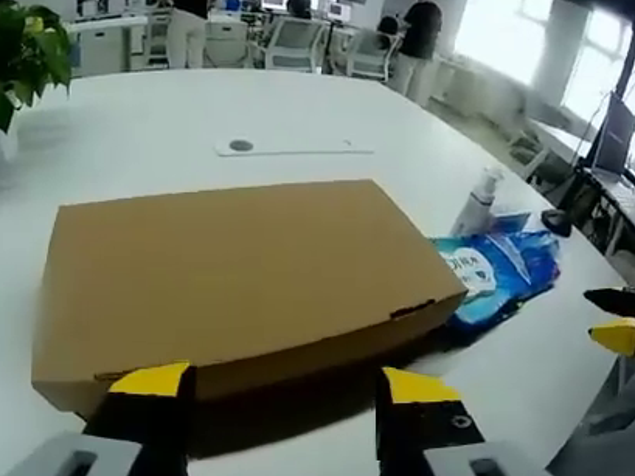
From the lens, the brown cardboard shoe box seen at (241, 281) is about 19.8 cm away.
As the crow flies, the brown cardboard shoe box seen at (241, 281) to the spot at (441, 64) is 456.2 cm.
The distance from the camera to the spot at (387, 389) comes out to 10.1 cm.
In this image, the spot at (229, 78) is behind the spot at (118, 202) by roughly 61.2 cm.
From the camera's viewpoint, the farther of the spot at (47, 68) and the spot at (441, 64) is the spot at (441, 64).
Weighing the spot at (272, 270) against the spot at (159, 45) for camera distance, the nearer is the spot at (272, 270).
